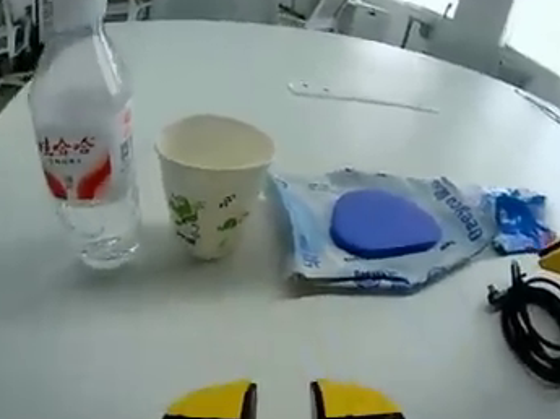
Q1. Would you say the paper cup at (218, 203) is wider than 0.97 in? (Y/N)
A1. Y

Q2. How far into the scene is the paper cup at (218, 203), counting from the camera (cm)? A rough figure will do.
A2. 20 cm or so.

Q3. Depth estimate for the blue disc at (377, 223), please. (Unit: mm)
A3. Its depth is about 279 mm.

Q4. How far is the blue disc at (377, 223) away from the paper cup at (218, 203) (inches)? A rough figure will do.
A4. Around 6 in, point to point.

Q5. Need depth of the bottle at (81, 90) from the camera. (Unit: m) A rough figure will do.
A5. The camera is 0.13 m from the bottle at (81, 90).

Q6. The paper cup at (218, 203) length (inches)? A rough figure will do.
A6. It comes to about 3 in.

